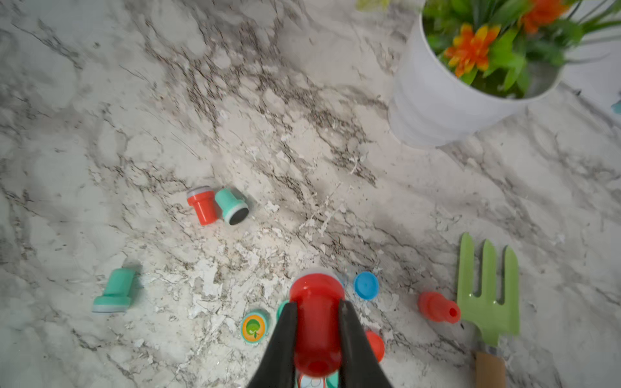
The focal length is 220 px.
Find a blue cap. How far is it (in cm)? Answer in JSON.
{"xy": [366, 285], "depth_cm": 23.3}
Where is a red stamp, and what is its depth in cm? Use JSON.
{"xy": [318, 322], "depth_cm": 7.9}
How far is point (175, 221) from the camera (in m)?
0.237
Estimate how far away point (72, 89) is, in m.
0.267
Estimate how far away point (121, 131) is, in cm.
25.8
